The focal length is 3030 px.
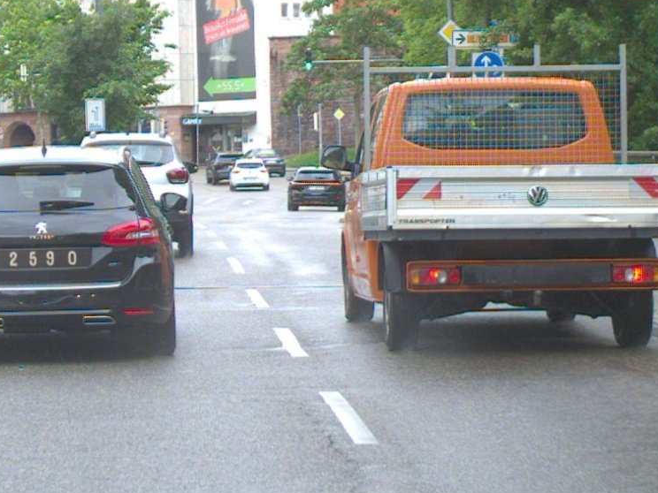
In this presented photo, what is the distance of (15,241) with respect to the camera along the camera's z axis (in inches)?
774

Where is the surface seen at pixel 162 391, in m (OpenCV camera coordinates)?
(-0.97, 0.84, 17.64)

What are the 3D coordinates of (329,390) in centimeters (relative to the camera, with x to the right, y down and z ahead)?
(0, 84, 1796)

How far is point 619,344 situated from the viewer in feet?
68.6

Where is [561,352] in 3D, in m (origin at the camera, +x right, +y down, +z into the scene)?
(1.51, 0.68, 19.88)

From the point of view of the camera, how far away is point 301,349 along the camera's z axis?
69.3 ft

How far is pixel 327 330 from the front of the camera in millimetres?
22946

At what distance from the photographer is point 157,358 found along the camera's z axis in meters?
20.1

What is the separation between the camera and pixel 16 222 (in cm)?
1958

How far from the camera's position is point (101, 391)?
17.7 meters

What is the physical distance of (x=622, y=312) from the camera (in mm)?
20048

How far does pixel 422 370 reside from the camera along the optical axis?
18.9m
